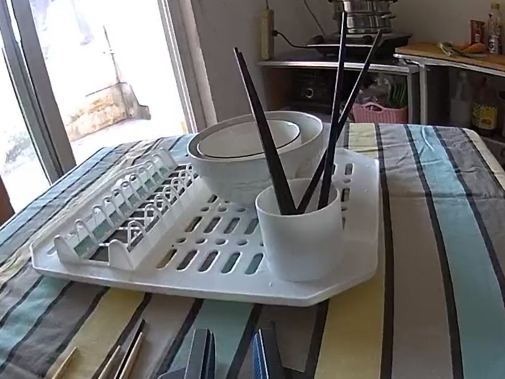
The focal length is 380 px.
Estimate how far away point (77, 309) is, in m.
0.340
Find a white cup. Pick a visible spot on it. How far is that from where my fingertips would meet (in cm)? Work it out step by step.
Where the fingertips would meet: pixel (233, 350), depth ≈ 12.9 cm
White cup: pixel (302, 246), depth ≈ 28.0 cm
Forward = object depth - fingertip depth = 28.0 - 12.9 = 15.1 cm
Right of the fingertips ≈ 5.3 cm
Down from the fingertips ≈ -3.7 cm
Straight-line distance = sqrt(forward^2 + right^2 + down^2) = sqrt(15.1^2 + 5.3^2 + (-3.7)^2) = 16.4 cm
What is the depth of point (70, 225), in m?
0.472
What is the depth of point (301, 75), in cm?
159.4
